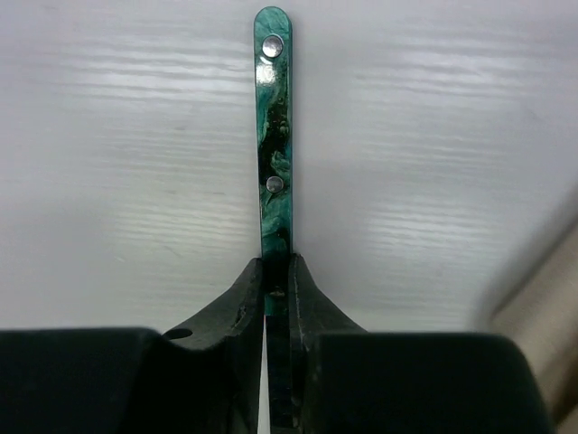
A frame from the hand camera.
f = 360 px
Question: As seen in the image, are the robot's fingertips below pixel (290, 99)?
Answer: Yes.

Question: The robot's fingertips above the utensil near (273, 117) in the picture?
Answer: No.

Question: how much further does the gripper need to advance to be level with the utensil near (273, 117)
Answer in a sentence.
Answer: Only counting the approach direction, the utensil near (273, 117) is forward of the fingertip plane by 24 millimeters.

